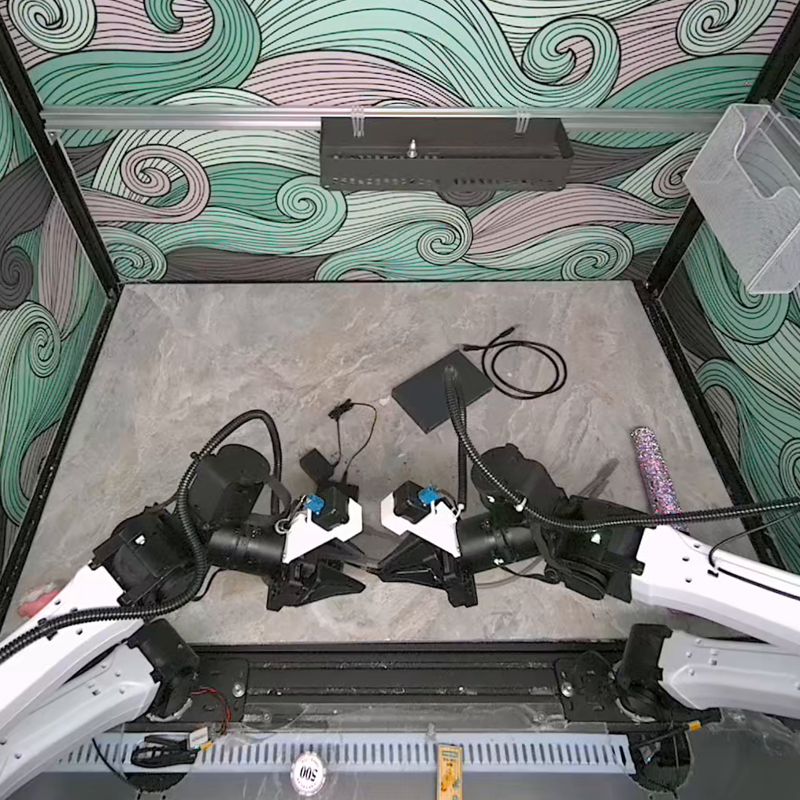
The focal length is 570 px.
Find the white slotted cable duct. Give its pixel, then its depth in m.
(592, 749), 0.712 m
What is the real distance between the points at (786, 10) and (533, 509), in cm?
87.5
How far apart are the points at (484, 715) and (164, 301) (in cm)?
93.9
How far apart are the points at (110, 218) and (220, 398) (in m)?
0.444
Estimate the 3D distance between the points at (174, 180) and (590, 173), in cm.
79.5
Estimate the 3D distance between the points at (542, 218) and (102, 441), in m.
0.940
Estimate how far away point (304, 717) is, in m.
0.734
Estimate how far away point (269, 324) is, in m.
1.188
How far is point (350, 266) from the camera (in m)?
1.256
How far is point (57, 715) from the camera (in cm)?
54.2
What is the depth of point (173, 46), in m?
0.894
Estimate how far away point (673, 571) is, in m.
0.499
